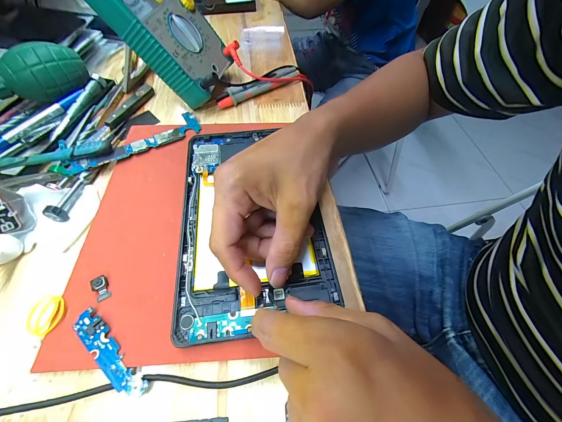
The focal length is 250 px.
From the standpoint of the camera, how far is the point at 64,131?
0.285 meters

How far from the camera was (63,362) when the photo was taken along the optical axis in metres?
0.167

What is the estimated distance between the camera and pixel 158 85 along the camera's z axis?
353mm

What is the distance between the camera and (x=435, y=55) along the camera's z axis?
0.931 ft

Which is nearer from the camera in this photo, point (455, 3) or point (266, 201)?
point (266, 201)

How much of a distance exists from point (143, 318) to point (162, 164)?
0.155 m

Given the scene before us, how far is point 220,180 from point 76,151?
0.197 metres

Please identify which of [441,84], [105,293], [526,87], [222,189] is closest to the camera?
[222,189]

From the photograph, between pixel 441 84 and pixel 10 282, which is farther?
pixel 441 84

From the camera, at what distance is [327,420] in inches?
3.42

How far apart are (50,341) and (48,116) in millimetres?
257

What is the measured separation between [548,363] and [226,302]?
1.009ft

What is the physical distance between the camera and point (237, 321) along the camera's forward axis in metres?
0.178

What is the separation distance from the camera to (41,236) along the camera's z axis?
22.4 centimetres

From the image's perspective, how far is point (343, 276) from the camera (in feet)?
0.678

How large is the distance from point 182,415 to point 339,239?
6.71 inches

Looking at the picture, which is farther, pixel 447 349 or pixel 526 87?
pixel 447 349

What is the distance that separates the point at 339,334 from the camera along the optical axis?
0.331ft

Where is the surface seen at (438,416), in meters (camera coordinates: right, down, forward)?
(0.060, 0.078, 0.093)

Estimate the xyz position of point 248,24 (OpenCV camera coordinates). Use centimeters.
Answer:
(-6.4, -36.6, 48.8)

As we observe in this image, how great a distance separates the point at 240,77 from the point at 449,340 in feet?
1.489

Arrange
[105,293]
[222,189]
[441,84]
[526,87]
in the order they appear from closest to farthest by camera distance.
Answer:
[222,189]
[105,293]
[526,87]
[441,84]

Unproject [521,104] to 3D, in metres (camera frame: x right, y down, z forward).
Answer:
(0.236, -0.104, 0.242)
